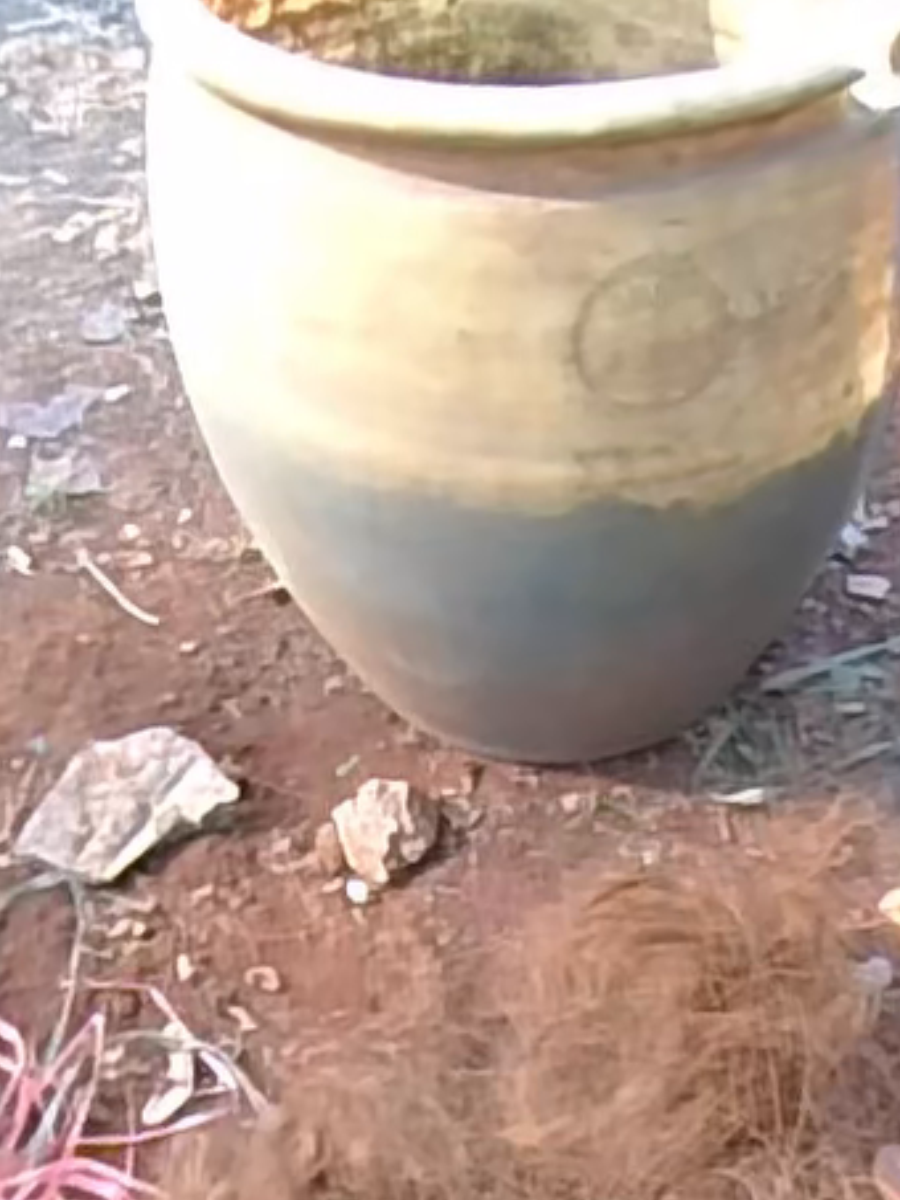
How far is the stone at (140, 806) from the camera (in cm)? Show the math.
Edges: (16, 859), (202, 747)
Actual size ≈ 14.3 cm
Apparent size = sqrt((202 - 16)^2 + (859 - 747)^2) = 217 px
Focal length ≈ 1500 px
Depth = focal length * actual size / apparent size = 1500 * 14.3 / 217 = 98.8 cm
